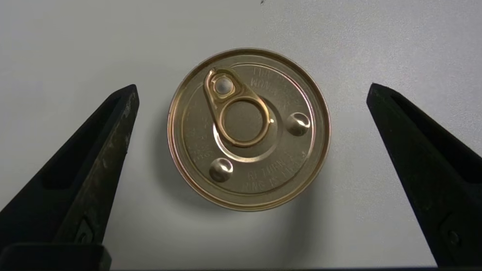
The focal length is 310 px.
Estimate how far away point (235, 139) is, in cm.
12.9
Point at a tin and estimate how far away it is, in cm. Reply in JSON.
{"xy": [249, 124], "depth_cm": 13.0}
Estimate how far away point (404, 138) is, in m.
0.099
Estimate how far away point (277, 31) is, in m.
0.171
